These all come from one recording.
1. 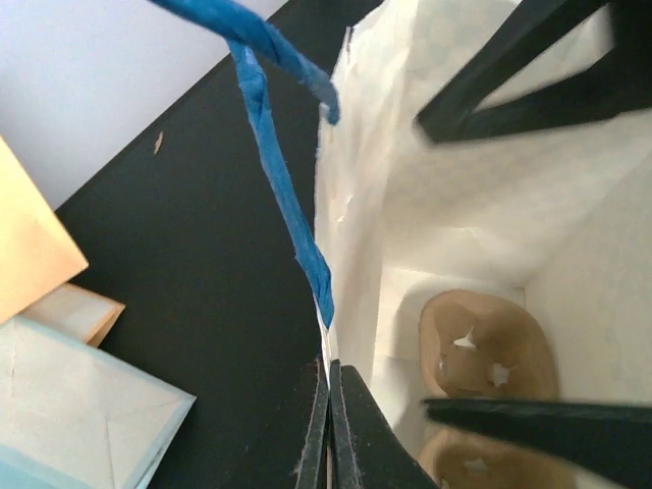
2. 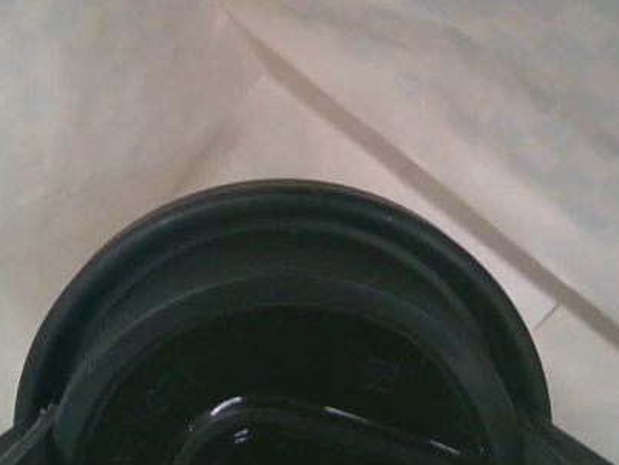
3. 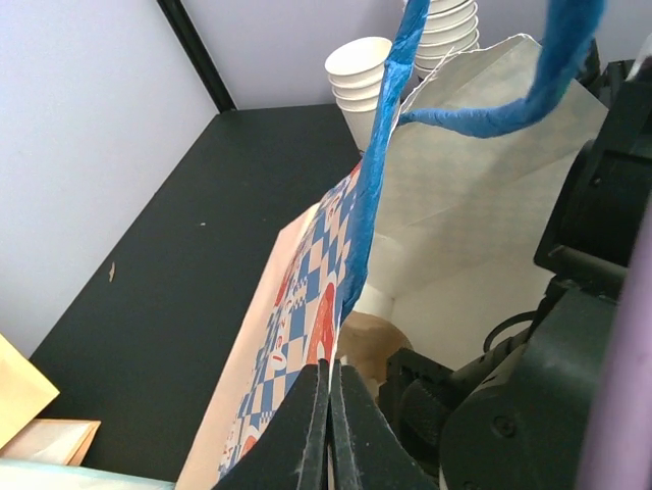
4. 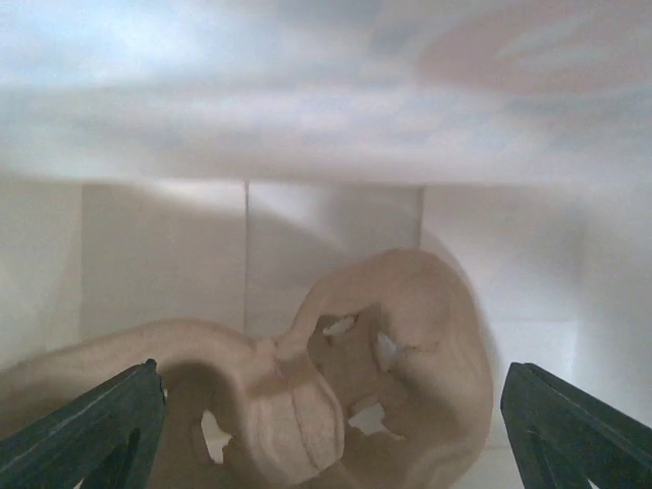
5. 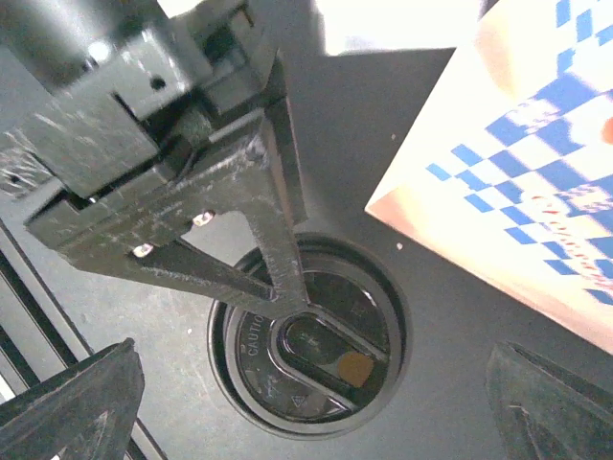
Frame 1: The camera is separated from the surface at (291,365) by 15.3 inches.
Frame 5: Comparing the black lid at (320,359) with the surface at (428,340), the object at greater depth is the surface at (428,340).
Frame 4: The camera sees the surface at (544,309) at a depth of 9.2 inches.
